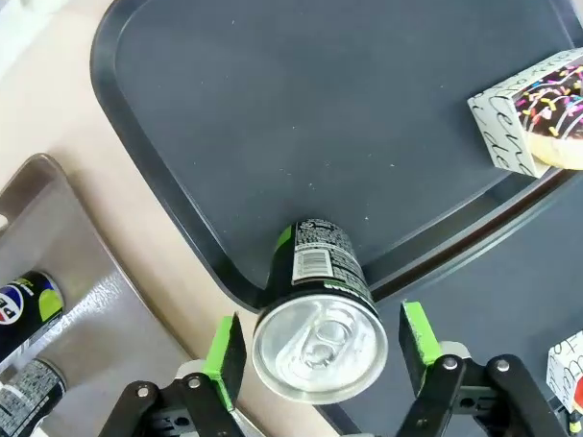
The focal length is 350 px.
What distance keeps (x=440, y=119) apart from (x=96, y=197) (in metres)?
0.25

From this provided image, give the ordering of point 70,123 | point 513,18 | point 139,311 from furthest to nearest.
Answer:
point 139,311 > point 70,123 > point 513,18

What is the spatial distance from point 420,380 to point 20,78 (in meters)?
0.34

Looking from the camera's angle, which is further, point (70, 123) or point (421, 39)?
point (70, 123)

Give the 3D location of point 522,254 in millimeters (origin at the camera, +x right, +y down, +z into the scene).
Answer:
(181, 28, 231)

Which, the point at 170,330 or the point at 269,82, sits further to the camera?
the point at 170,330

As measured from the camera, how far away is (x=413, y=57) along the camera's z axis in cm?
19.7

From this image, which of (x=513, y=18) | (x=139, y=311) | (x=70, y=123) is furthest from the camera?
(x=139, y=311)

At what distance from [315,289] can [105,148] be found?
19.0 cm

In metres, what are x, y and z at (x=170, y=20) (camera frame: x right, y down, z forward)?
(-0.081, -0.132, 0.197)

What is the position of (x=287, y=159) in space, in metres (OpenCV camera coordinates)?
(-0.002, -0.037, 0.220)

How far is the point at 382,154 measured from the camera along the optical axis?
216mm

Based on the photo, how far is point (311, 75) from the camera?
20.5cm

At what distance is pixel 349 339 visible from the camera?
0.12 metres

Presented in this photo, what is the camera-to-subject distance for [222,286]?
23.4 centimetres

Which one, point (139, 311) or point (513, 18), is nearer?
point (513, 18)

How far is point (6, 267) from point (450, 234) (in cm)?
39.0

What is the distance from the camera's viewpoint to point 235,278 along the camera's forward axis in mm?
240

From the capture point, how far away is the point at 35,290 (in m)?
0.22

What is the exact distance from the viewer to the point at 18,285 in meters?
0.21

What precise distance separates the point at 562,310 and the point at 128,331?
387mm

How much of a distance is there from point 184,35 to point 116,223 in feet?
0.47

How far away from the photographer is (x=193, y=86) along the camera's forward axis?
0.21 m
